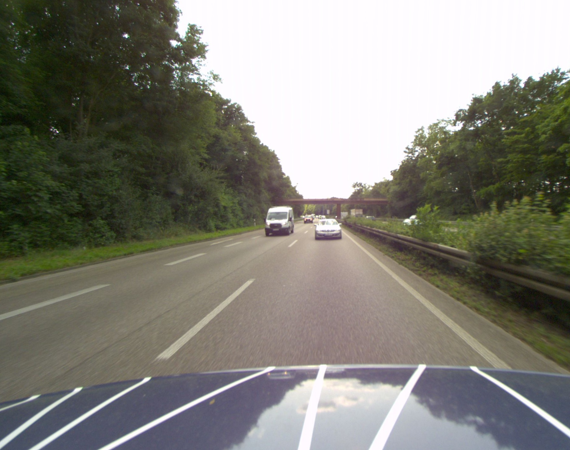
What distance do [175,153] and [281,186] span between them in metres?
46.6

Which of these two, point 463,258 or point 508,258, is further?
point 463,258

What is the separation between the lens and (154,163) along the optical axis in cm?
2430

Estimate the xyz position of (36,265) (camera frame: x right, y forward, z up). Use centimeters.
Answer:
(-824, 1119, -137)

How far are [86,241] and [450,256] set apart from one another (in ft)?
50.8

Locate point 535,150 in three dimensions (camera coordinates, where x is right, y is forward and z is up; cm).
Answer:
(2116, 2185, 630)

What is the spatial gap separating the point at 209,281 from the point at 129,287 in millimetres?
1921

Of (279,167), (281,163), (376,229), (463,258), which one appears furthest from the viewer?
(281,163)

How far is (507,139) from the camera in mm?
25449

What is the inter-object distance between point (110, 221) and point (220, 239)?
8.69 metres

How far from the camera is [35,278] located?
9.65m

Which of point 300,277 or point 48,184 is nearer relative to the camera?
point 300,277

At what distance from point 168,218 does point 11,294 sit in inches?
573

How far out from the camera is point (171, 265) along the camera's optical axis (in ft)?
37.6

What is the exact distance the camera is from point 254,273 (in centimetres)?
919

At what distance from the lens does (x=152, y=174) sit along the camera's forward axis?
25.0m

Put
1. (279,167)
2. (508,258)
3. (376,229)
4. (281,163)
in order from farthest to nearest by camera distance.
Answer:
1. (281,163)
2. (279,167)
3. (376,229)
4. (508,258)

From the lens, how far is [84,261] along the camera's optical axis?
1193 cm

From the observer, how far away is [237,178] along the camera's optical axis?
162 ft

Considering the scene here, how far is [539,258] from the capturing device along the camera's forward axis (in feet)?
11.6

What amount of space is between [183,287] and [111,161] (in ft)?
41.1

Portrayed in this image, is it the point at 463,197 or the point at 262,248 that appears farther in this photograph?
the point at 463,197

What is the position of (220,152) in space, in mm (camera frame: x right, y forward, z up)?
(-8658, 42557, 10259)
